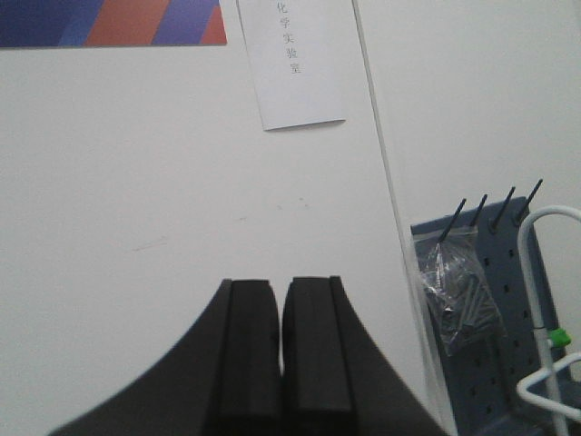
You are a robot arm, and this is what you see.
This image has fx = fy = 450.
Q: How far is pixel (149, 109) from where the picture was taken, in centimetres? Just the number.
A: 83.8
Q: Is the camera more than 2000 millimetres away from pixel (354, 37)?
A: no
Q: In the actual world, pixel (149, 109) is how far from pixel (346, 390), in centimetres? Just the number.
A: 82.9
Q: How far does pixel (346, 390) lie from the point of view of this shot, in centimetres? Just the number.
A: 7.4
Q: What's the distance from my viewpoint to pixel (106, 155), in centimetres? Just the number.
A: 79.5
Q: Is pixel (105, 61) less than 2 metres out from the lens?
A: yes
